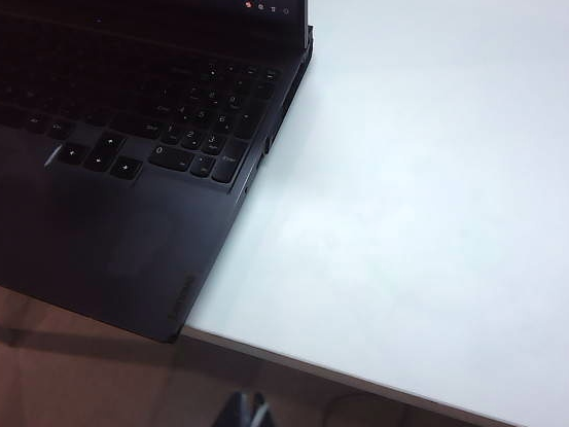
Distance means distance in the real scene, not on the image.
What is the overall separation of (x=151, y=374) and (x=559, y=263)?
89.7 cm

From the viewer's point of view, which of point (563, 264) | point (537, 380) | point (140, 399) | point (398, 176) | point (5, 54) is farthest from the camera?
point (140, 399)

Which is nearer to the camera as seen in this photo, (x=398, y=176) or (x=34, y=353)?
(x=398, y=176)

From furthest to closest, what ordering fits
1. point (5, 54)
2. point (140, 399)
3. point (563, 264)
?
point (140, 399) → point (5, 54) → point (563, 264)

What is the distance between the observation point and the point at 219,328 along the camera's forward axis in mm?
272

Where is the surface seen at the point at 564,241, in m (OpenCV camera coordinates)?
(0.172, 0.017, 0.287)

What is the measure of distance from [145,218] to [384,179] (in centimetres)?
15.9

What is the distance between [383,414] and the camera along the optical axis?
3.028 feet

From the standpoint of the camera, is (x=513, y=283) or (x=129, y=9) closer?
(x=513, y=283)

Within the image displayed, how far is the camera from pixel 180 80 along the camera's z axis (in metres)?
0.35

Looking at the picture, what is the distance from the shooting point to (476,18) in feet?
1.29

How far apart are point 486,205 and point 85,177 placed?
0.858ft

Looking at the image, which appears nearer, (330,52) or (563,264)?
(563,264)

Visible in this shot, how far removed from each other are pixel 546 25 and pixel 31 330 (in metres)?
1.12

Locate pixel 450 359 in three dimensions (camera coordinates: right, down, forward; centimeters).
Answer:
(9.1, 8.0, 25.7)

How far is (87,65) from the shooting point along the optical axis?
0.36 m

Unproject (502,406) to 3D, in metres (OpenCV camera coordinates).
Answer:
(0.113, 0.100, 0.243)

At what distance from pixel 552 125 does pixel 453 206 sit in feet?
0.34

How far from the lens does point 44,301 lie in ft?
0.89

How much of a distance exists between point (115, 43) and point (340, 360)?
0.964 feet

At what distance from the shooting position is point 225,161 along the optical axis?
306 mm

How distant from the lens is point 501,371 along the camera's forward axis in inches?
9.92

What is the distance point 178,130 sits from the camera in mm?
323
